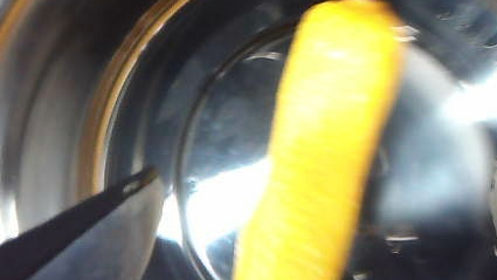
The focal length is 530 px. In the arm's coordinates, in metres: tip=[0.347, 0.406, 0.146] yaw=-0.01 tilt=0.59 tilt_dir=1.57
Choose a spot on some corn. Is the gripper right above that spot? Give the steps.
Corn: pixel (316, 186)
Spot straight below the gripper: (326, 182)
Offset right in the image: about -0.003 m
Offset up in the image: about -0.001 m
Image right, in the arm's axes = (cos(yaw), sin(yaw)) = (cos(-0.01), sin(-0.01)) = (1.000, -0.010)
Image up, in the arm's axes = (-sin(yaw), cos(yaw)) = (0.010, 1.000)
Move = offset right * image right + offset up * image up = -0.003 * (1.000, -0.010) + (-0.001) * (0.010, 1.000) = (-0.003, -0.001) m
Goal = tip + move = (0.347, 0.406) + (-0.003, -0.001) = (0.344, 0.405) m
Distance to move = sqrt((-0.003)^2 + (-0.001)^2) = 0.003 m
Lined up (within 0.02 m)? 0.003 < 0.02, so yes
